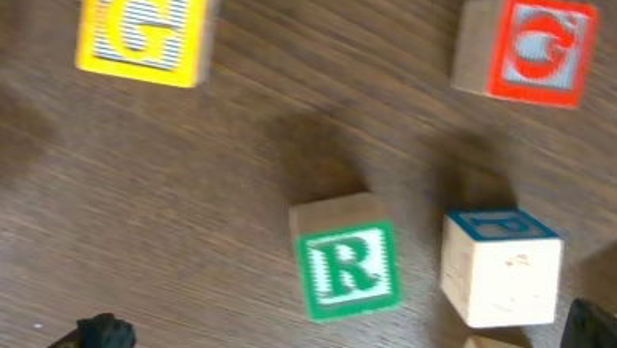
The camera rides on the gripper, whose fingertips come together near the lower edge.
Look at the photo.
Query: In this image, how far are the gripper's fingertips from the blue-faced cube seen at x=500, y=247? [inches] Answer in a sentence.
Result: The gap between the jaw tips and the blue-faced cube seen at x=500, y=247 is about 3.5 inches.
Query: How far do I need to slide sideways to line up with the yellow cube seen at x=148, y=19? [inches] Answer in a sentence.
Result: For the fingers to line up with the yellow cube seen at x=148, y=19, the hand should shift 1.9 inches left.
Query: In gripper-forward terms, how far away is the yellow cube seen at x=148, y=19 from the tips? [inches] Answer in a sentence.
Result: In the pointing direction, the distance still to close between the jaws and the yellow cube seen at x=148, y=19 is 2.7 inches.
Query: The yellow cube seen at x=148, y=19: does the gripper go up or down in its camera picture to point straight at it? Answer in a sentence.
Result: Judging by the wrist camera, the tool tip reaches alignment with the yellow cube seen at x=148, y=19 by moving up.
